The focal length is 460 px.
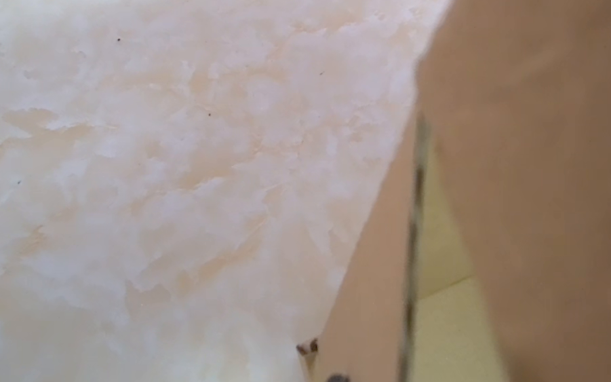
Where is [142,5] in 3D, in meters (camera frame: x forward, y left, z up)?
(0.324, 0.113, 0.123)

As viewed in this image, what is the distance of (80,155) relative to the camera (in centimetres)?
28.3

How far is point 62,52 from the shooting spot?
307 millimetres

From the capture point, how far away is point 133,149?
0.937 ft

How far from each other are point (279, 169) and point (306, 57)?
8.3 centimetres

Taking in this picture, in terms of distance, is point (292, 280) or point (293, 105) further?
point (293, 105)

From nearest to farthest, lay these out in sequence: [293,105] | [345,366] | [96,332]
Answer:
[345,366] < [96,332] < [293,105]

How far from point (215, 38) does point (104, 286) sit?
16.2cm

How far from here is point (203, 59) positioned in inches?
12.23

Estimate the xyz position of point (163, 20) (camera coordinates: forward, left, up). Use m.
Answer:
(0.321, 0.098, 0.112)

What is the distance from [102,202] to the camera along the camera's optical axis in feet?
0.899

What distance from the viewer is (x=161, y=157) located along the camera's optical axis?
28.5 centimetres

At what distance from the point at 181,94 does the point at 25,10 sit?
4.80 inches

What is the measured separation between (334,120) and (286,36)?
7.2cm

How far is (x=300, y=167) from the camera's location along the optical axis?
0.287m

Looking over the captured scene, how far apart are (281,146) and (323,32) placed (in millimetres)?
93

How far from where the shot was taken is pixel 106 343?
0.249m

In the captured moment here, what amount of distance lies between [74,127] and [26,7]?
98 mm

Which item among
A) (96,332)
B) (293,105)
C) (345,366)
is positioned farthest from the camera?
(293,105)

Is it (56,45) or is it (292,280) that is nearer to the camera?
(292,280)

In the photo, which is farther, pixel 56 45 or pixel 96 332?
pixel 56 45

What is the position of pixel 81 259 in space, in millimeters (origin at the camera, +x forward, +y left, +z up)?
(262, 117, -32)

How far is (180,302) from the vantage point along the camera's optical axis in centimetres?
25.7
